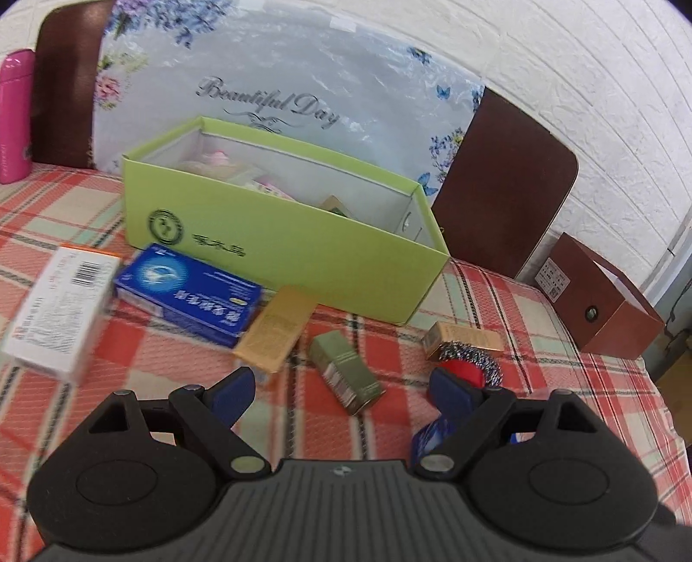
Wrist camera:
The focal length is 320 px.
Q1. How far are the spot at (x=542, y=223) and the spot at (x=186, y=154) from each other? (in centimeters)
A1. Around 51.2 cm

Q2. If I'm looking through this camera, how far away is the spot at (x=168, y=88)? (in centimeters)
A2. Around 28.5 cm

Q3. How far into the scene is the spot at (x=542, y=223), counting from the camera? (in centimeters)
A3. Around 43.3 cm

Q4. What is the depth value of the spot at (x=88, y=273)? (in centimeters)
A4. Around 19.1 cm

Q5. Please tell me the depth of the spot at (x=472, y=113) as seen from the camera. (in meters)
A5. Around 0.330 m

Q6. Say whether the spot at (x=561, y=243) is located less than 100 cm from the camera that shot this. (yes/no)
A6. Yes

